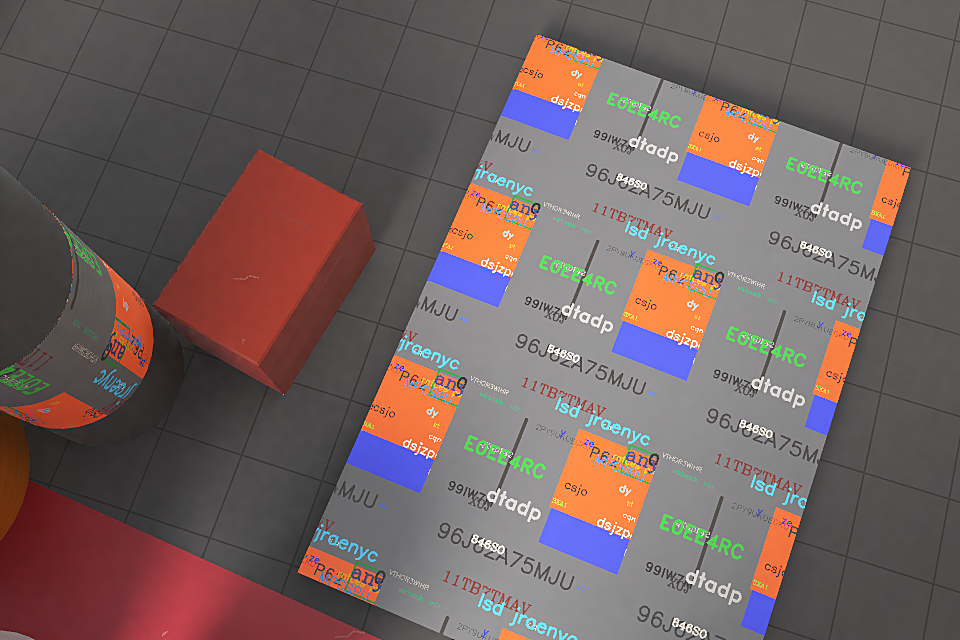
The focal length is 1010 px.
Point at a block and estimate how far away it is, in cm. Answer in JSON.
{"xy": [269, 271], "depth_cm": 36.0}
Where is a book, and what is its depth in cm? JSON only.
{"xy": [614, 369], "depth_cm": 39.1}
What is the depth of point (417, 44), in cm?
44.3
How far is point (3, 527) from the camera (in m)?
0.38
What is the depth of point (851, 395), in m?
0.40
